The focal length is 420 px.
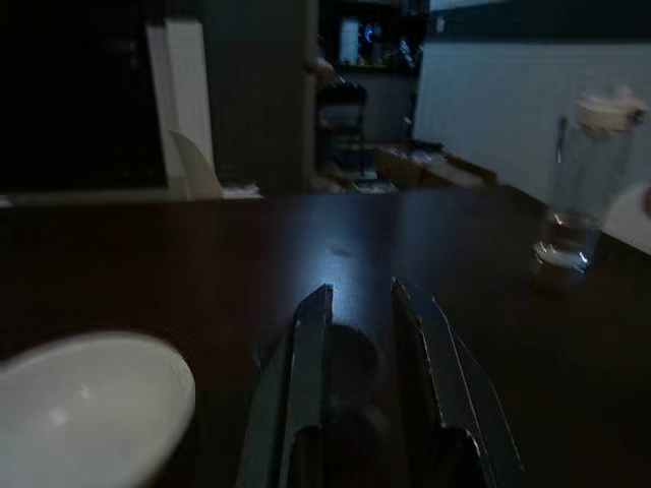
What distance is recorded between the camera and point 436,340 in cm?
8.2

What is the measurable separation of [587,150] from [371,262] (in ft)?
0.993

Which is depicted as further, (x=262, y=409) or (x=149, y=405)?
(x=149, y=405)

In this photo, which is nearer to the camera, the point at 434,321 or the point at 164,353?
the point at 434,321

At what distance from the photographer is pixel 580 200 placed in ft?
1.714

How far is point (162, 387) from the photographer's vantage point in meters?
0.290

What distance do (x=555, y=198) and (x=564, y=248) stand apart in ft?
0.218

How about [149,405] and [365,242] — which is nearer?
[149,405]

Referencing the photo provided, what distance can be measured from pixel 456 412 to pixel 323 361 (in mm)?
24

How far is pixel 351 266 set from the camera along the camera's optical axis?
0.512 meters

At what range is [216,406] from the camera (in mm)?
311

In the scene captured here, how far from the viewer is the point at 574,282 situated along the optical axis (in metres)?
0.513

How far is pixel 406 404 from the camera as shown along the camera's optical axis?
8.3cm

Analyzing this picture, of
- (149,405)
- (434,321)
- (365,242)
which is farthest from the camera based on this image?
(365,242)

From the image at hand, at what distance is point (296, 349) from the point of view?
3.14 inches

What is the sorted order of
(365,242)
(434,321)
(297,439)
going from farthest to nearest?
(365,242), (434,321), (297,439)

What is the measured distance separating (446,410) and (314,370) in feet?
0.076

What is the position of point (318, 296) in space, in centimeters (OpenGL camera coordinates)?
(-0.2, -1.3, -9.8)

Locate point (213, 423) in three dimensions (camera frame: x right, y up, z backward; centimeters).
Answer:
(-8.3, -13.0, -29.7)

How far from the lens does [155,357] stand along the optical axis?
0.306m

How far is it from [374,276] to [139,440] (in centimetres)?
30.3

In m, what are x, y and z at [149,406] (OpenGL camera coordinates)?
(-0.125, -0.113, -0.286)

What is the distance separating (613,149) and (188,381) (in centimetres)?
53.8
